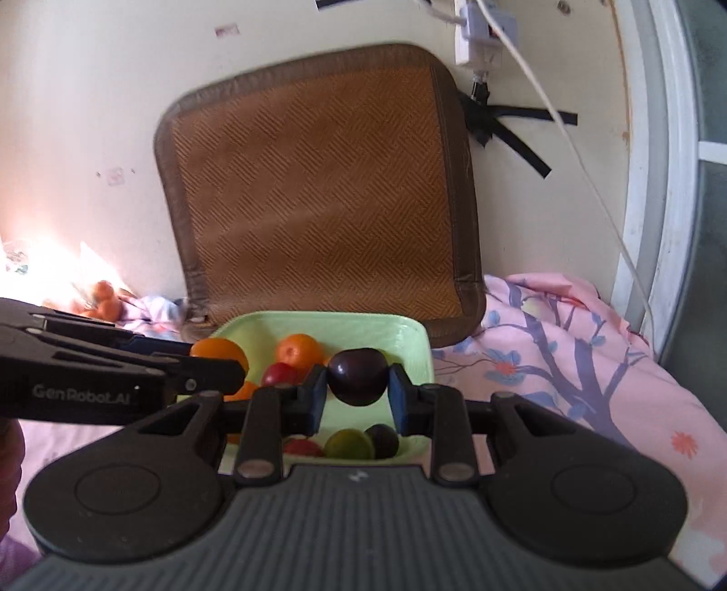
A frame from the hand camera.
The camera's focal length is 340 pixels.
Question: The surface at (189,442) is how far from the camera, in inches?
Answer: ~2.4 in

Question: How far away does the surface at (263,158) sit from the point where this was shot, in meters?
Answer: ~0.369 m

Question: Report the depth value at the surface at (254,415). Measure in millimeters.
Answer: ~79 mm

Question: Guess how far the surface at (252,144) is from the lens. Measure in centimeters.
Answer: ~36.2 cm

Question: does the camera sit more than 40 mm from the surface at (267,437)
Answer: yep

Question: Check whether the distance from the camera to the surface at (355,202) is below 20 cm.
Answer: nope

